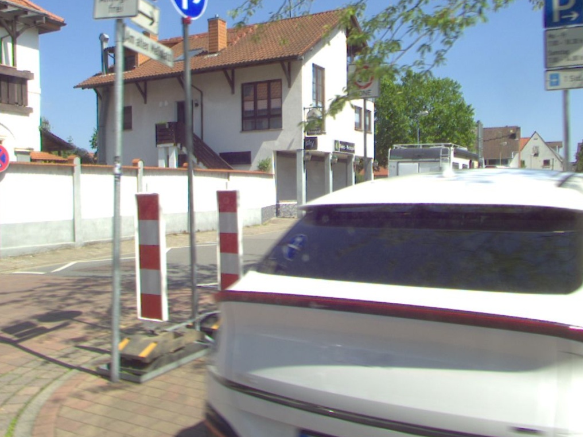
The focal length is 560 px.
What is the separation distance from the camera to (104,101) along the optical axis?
30.3 m

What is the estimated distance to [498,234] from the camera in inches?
86.1

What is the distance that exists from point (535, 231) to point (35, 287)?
815 centimetres

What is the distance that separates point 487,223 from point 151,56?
3.40m

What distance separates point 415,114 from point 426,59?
51.8 meters

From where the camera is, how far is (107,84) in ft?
95.3

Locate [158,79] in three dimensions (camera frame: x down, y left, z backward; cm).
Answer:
(-669, 666, -2771)

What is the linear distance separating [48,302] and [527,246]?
6.68 meters

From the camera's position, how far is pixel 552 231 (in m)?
2.18

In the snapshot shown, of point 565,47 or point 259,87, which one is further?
point 259,87

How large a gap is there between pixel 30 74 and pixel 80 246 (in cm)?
519

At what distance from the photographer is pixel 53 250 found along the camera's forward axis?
13260 mm

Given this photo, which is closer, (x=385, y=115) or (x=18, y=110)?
(x=18, y=110)

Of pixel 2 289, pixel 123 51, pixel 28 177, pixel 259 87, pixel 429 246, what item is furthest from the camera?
pixel 259 87

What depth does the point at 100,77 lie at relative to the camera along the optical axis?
1183 inches

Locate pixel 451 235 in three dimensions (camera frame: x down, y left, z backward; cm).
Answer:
(6, -60, -217)

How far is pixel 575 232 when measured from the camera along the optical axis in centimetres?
213

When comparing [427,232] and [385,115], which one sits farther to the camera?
[385,115]

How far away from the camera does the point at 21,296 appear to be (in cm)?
779

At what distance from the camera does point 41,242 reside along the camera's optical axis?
13046mm

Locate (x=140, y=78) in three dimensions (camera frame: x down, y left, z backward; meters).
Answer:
(-6.68, 7.52, -27.49)

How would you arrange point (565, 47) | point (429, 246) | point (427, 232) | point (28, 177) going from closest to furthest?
point (429, 246), point (427, 232), point (565, 47), point (28, 177)

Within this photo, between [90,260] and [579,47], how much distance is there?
32.2 ft
